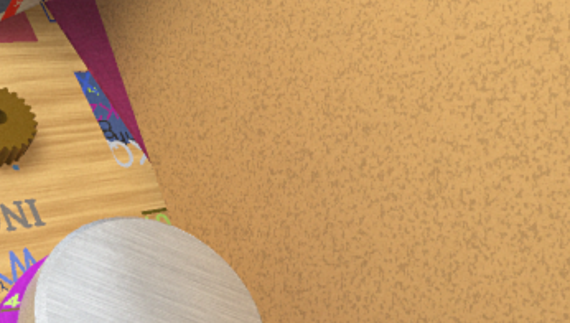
**What's the depth of point (10, 264) in this frame (mm)?**
386 mm

**Of point (139, 149) and point (490, 308), which one is farther from the camera?**
point (139, 149)

**Depth reading at point (231, 131) (mm)?**
403 mm

**how far away is point (455, 322) from the camera in this shot
Use mm.**
315 mm

**I want to know how far point (312, 201) is from the camera. Use mm.**
366 mm

**How far from the camera would you say point (190, 252) is (mm)?**
291 mm

**How much distance lies between point (10, 264) and point (490, 308), point to point (mm)?**
173 mm

**How much is the distance from point (139, 149) to point (190, 252) (mm)?**
166 mm

